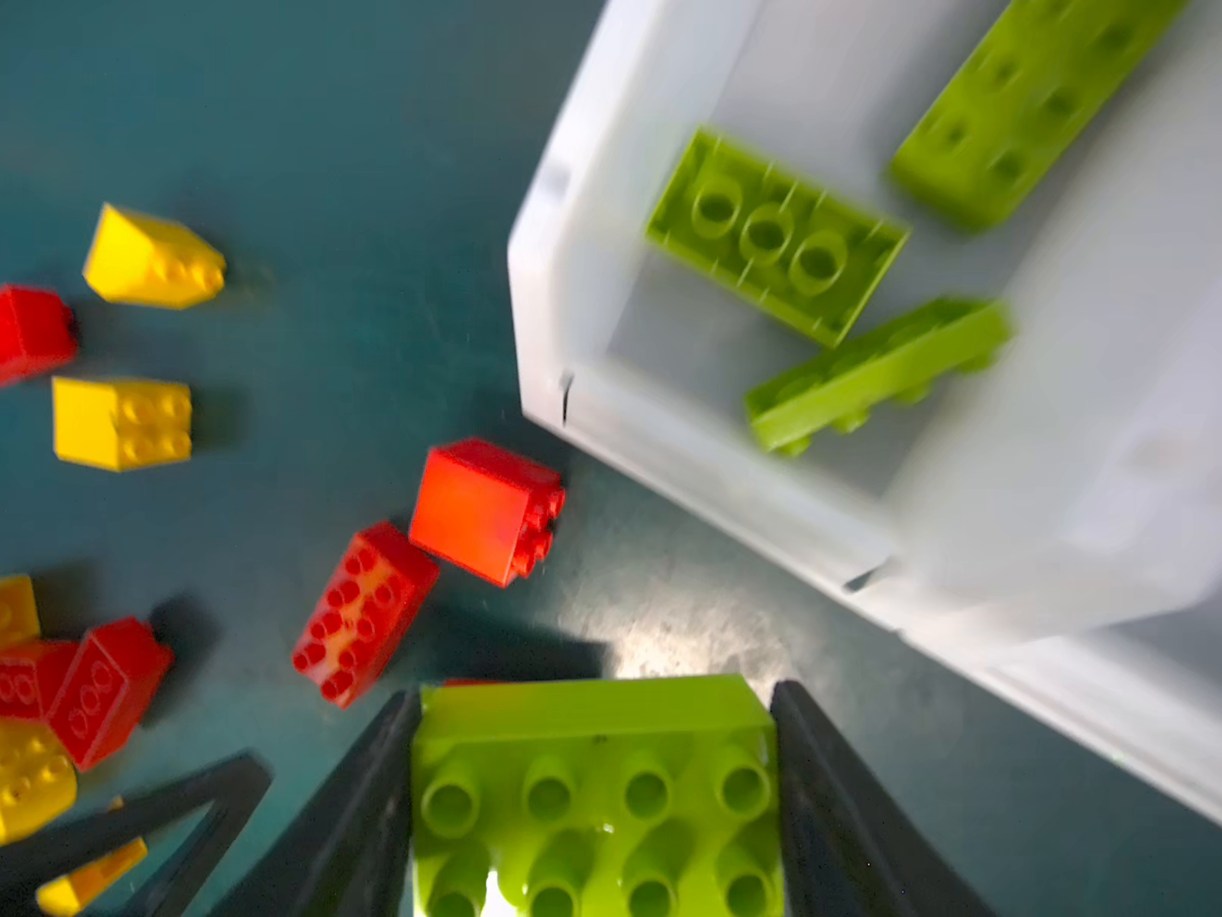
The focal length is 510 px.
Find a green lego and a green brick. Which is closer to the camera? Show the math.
Green lego: at (1057, 52), depth ~ 12.4 cm
Green brick: at (594, 794), depth ~ 8.2 cm
Comparison: 8.2 < 12.4
Closer to the camera: green brick
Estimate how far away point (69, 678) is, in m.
0.246
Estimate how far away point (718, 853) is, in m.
0.083
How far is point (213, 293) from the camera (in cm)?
23.2
